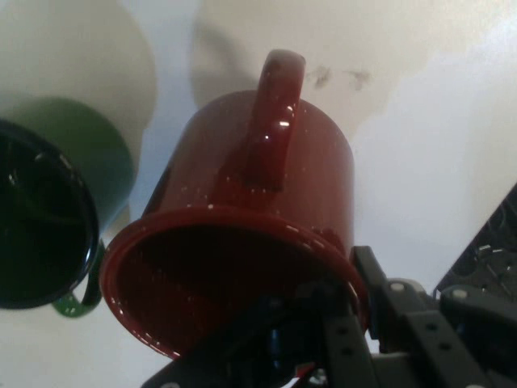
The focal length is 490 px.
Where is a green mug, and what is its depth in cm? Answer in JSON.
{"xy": [67, 171], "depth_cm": 20.5}
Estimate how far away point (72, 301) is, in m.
0.260
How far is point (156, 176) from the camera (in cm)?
28.4
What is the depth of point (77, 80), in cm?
26.2
